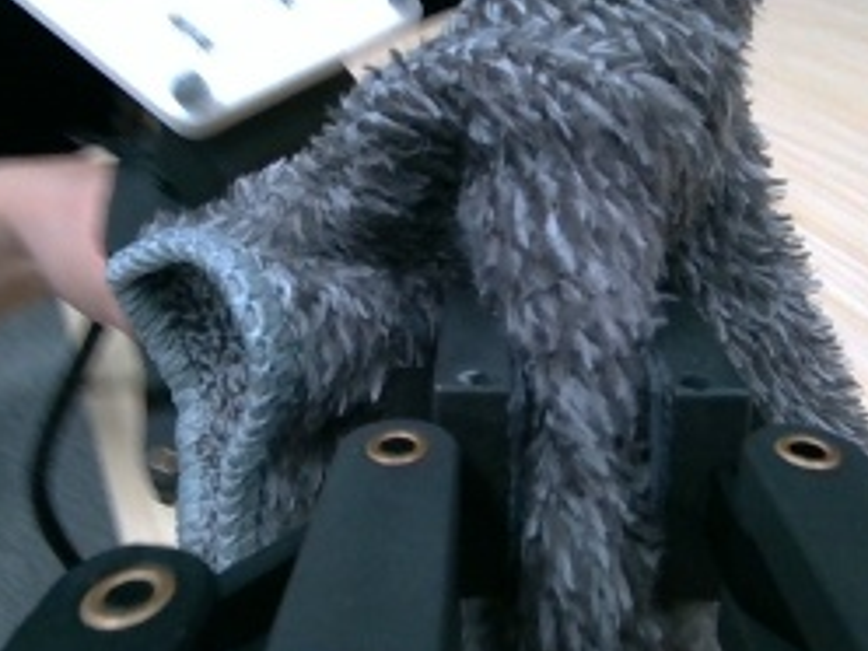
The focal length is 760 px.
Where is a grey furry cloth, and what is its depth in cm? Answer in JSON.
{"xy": [530, 166], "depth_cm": 7.9}
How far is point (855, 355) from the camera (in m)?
0.296
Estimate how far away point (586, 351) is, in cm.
7.6
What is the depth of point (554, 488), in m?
0.075
